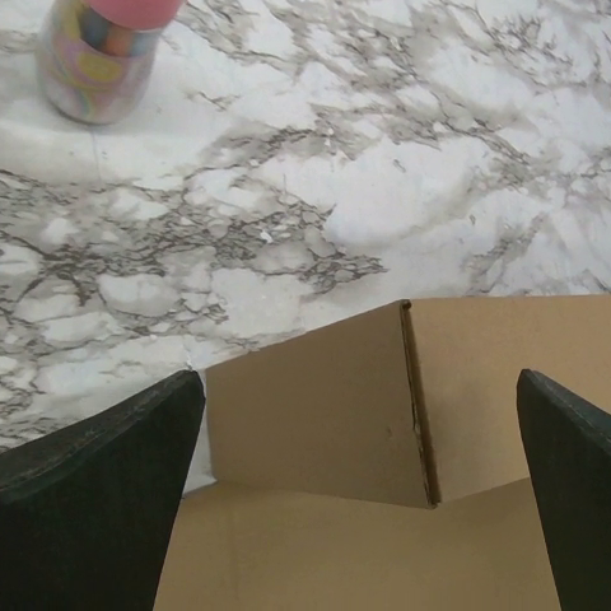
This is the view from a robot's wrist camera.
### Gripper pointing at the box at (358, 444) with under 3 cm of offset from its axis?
No.

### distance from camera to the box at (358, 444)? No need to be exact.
Looks like 18 cm.

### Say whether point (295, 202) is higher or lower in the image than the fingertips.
In the image, point (295, 202) appears higher than the fingertips.

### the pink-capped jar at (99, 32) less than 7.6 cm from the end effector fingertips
No.

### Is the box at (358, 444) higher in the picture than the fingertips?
No.

